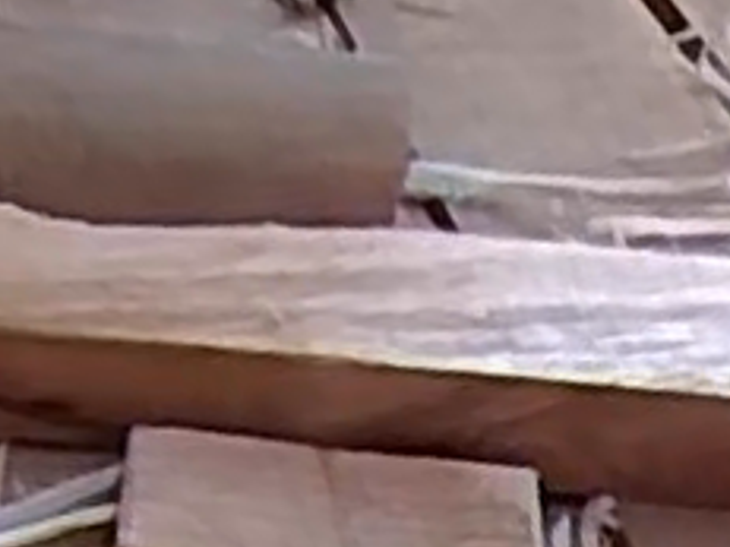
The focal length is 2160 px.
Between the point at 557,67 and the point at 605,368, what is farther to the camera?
the point at 557,67

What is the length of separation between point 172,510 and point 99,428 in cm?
3.2

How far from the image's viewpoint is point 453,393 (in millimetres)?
416

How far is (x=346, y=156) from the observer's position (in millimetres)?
483

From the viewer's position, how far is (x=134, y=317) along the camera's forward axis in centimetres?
41.7

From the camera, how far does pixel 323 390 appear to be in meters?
0.414

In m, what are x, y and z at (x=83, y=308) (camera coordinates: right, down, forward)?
(-0.054, 0.007, 0.417)

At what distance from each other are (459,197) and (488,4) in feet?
0.342

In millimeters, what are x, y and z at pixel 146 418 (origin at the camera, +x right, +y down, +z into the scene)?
(-42, 28, 420)

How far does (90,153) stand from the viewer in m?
0.483

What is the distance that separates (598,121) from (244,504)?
0.186 meters

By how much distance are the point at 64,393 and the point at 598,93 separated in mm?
201

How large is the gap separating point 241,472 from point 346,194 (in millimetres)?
93

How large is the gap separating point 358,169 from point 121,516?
116mm

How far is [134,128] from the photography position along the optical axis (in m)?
0.484

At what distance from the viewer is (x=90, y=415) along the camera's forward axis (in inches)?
16.56

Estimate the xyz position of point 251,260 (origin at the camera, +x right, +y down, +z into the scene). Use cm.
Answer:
(-2.3, -0.3, 43.4)

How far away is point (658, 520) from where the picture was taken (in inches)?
16.72

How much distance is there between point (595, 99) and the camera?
0.561 metres
